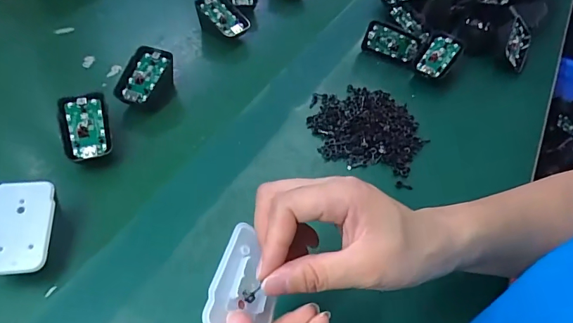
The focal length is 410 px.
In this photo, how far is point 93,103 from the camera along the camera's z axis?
39.5 cm

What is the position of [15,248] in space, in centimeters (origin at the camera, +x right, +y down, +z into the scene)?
(-20.2, 6.5, 30.3)

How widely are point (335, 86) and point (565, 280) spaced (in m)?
0.319

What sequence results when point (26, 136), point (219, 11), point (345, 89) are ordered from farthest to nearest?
point (26, 136)
point (219, 11)
point (345, 89)

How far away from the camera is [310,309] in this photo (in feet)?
0.767

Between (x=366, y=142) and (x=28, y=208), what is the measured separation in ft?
1.006

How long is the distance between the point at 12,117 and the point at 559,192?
74.2cm

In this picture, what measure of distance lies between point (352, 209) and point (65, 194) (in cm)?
69.1

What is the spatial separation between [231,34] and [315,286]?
0.380 metres

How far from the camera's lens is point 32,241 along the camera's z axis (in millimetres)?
305

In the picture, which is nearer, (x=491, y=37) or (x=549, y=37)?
(x=491, y=37)

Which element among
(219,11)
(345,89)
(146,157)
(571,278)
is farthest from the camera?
(219,11)

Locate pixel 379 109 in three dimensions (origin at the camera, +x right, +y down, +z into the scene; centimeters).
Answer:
(10.2, -5.8, 44.7)

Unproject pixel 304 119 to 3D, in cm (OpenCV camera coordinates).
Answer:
(2.0, -4.5, 43.8)

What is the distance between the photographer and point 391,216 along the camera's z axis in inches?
8.89

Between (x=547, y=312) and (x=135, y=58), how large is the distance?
0.427 metres

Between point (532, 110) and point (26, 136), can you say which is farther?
point (26, 136)

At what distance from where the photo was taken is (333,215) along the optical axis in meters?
0.228

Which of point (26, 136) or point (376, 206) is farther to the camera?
point (26, 136)

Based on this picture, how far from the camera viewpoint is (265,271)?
0.226 m

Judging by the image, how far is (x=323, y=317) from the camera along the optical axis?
0.743ft

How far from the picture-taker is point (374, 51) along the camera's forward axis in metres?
0.524

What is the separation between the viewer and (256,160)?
412mm
